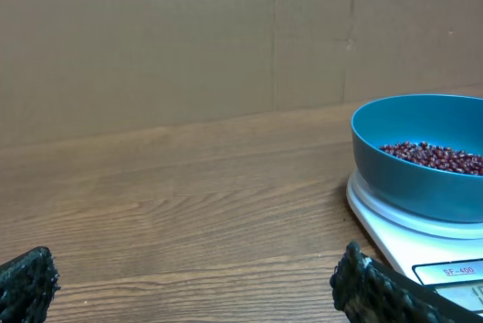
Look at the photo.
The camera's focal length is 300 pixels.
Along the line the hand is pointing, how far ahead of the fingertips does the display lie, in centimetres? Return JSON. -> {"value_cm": 8.6}
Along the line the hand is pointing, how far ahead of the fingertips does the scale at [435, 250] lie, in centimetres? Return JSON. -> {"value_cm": 12.5}
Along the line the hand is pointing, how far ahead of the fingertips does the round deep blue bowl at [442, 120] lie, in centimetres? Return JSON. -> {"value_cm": 25.4}
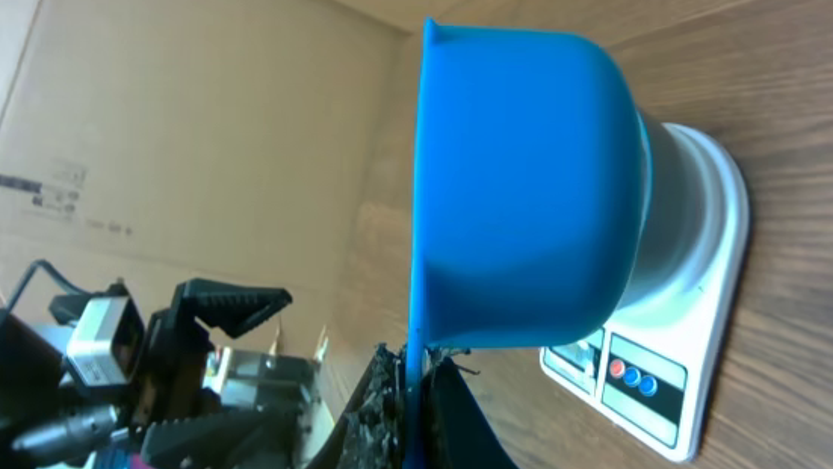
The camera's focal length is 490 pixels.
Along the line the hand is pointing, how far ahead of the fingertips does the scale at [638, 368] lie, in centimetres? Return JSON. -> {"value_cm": 18.9}
